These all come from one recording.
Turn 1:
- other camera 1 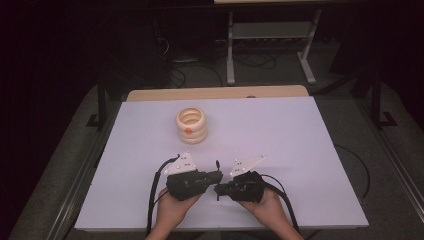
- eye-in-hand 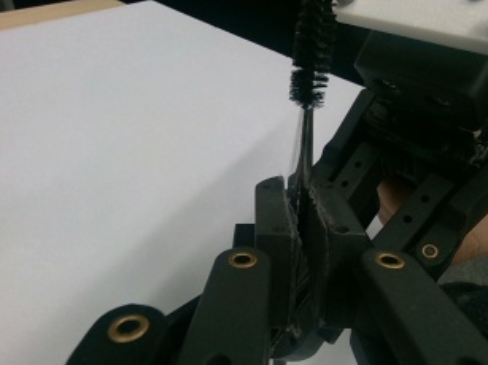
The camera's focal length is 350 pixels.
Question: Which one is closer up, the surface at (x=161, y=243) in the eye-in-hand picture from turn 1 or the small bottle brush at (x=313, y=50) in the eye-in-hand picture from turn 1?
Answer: The small bottle brush at (x=313, y=50) in the eye-in-hand picture from turn 1

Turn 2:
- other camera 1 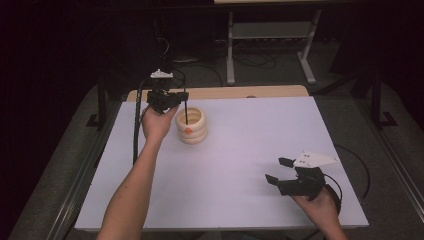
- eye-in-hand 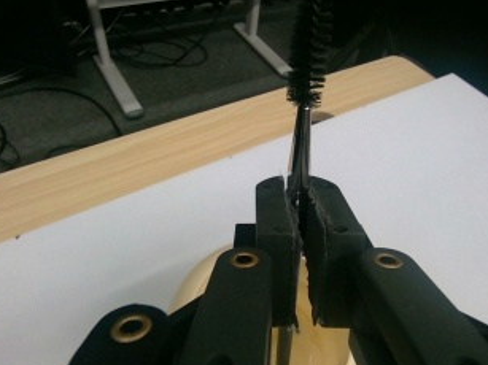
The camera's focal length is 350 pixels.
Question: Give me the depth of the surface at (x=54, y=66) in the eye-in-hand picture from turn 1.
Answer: 0.370 meters

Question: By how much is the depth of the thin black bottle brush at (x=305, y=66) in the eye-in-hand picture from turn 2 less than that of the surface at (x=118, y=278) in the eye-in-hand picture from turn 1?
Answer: 0.116 meters

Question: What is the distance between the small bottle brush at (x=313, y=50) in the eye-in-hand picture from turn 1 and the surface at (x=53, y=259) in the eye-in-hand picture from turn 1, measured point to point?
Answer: 0.198 meters

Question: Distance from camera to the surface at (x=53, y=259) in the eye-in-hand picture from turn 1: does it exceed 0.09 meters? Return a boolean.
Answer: True

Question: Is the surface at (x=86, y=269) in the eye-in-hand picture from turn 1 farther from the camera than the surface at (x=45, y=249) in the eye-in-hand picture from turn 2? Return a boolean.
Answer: False

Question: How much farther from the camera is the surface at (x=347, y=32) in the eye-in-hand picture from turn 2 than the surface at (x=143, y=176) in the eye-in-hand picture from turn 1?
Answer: 1.170 meters

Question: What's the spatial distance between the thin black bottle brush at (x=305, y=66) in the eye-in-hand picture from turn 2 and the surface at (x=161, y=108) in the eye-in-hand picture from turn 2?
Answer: 1.415 meters

